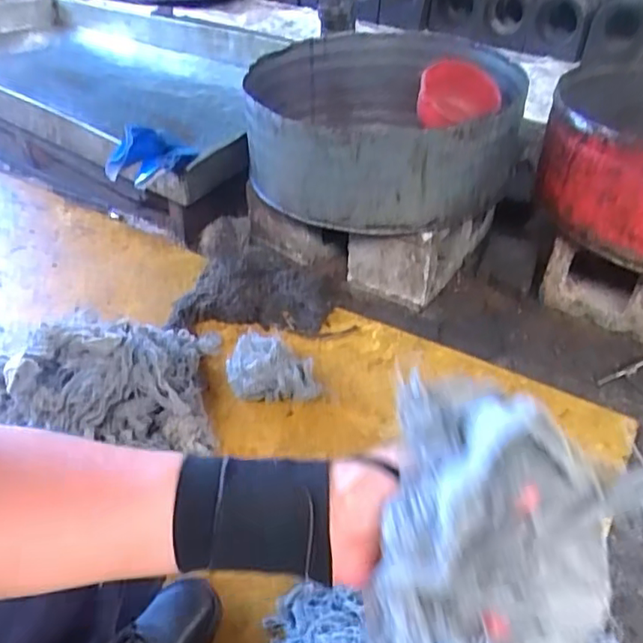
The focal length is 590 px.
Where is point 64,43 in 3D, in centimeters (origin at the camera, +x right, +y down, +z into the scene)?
(-99.2, -107.3, 228.4)

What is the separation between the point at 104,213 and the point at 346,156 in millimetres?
759

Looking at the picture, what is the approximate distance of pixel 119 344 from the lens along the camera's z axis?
35.83 inches

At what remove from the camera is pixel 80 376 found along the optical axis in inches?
34.78

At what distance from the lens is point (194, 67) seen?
1884 mm

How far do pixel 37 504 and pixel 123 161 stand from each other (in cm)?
108.6

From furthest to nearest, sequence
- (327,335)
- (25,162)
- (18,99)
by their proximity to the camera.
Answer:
(25,162) → (18,99) → (327,335)

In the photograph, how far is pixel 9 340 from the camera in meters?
1.16

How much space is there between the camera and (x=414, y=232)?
3.551 ft

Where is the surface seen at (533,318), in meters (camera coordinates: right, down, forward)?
(0.417, -0.005, 1.161)

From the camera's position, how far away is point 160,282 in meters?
1.26

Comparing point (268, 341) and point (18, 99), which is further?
point (18, 99)

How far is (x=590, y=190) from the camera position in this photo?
1.01 metres

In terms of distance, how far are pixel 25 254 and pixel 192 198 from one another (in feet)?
1.44

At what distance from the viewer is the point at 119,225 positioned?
144.8cm

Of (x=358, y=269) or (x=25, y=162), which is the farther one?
(x=25, y=162)

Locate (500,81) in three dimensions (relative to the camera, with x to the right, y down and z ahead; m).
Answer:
(0.383, -0.515, 1.269)

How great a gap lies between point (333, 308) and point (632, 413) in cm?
56.4

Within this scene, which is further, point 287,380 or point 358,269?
point 358,269

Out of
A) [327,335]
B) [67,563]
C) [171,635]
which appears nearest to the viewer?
[67,563]

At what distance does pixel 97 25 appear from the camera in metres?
2.36

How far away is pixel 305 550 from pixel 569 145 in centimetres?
91.7

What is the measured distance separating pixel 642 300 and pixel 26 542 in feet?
3.53
